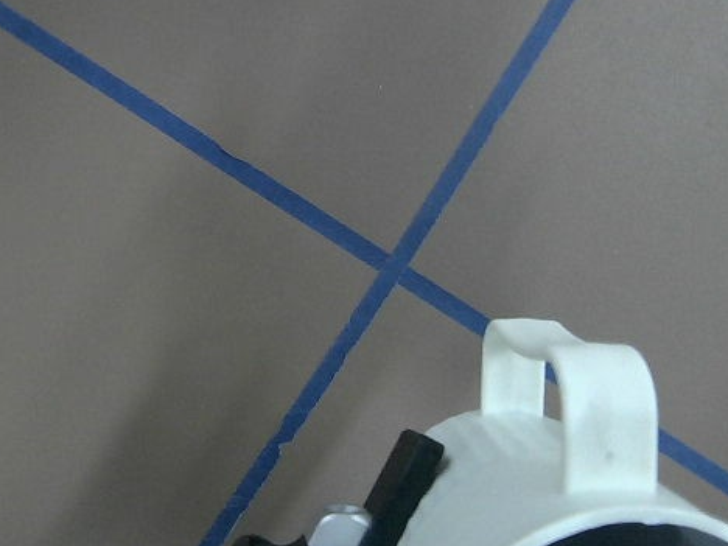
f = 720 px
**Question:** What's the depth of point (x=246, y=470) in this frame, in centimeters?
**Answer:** 35.2 centimeters

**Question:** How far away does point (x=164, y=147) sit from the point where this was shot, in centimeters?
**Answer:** 33.7 centimeters

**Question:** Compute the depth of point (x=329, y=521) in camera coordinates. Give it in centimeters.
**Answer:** 17.7 centimeters

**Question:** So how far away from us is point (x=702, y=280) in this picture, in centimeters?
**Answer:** 35.9 centimeters

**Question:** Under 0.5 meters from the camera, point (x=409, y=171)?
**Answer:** Yep

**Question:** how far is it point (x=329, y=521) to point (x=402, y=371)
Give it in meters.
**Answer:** 0.178 meters

